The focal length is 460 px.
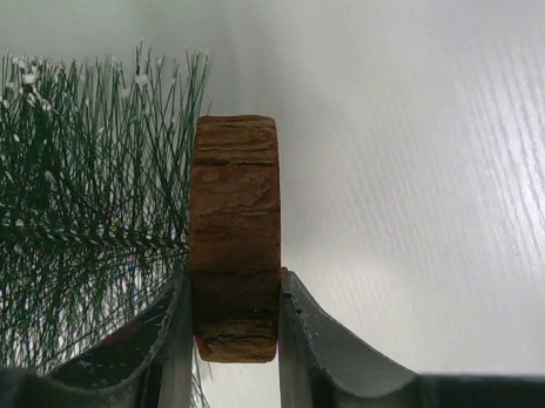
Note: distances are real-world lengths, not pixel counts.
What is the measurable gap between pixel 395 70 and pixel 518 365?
5.95 inches

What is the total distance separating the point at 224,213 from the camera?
0.131 metres

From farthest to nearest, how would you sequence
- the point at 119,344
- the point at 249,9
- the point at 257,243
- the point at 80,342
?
the point at 249,9 → the point at 80,342 → the point at 257,243 → the point at 119,344

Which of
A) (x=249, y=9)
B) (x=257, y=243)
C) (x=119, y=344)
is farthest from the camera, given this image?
(x=249, y=9)

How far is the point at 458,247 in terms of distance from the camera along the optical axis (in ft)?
0.719

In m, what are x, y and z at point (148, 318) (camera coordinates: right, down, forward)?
(-0.027, 0.025, 0.099)

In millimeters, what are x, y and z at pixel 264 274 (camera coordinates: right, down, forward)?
(-2, 20, 131)

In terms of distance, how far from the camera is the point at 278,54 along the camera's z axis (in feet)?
0.741

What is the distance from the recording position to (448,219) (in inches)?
8.59

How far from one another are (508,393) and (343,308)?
20.8cm

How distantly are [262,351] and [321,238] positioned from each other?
0.333ft

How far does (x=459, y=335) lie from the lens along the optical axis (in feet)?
0.739

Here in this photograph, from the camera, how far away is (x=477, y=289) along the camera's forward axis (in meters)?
0.220

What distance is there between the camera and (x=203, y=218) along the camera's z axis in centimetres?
13.1

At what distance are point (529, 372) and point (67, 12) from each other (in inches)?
11.86

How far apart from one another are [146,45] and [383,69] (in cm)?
12.2

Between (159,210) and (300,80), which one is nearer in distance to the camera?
(159,210)

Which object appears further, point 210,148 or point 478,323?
point 478,323

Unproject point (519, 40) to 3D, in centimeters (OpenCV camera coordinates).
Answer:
(10.5, -6.9, 20.0)

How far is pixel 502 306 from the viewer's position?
21.8 centimetres

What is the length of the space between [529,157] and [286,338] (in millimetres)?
156

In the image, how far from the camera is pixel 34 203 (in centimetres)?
17.4

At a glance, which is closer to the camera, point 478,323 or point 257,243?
point 257,243
